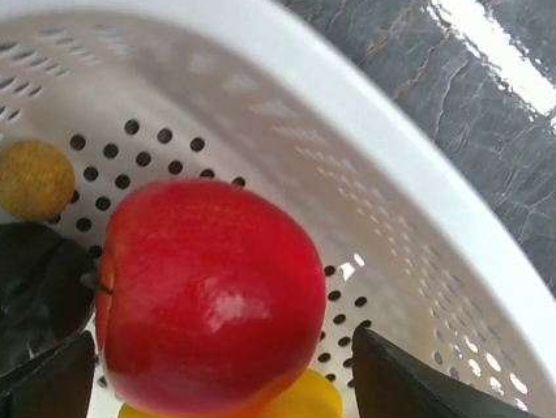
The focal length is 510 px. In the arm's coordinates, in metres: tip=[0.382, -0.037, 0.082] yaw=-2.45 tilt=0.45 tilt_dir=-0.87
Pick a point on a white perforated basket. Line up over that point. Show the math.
White perforated basket: pixel (158, 69)
Going straight down, the gripper lands at: (222, 341)
Error right in the picture ≈ -0.021 m
Error up in the picture ≈ 0.072 m
Picture right, in the arm's axes = (cos(yaw), sin(yaw)) = (cos(-2.45), sin(-2.45)) = (-0.770, -0.638)
Picture up, in the arm's axes = (-sin(yaw), cos(yaw)) = (0.638, -0.770)
Move = error right × picture right + error up × picture up = -0.021 × (-0.770, -0.638) + 0.072 × (0.638, -0.770) = (0.062, -0.042) m
Goal = tip + move = (0.382, -0.037) + (0.062, -0.042) = (0.444, -0.079) m
Distance to move = √(0.062² + (-0.042)²) = 0.075 m
Lined up already (within 0.02 m)? 0.075 ≥ 0.02, so no
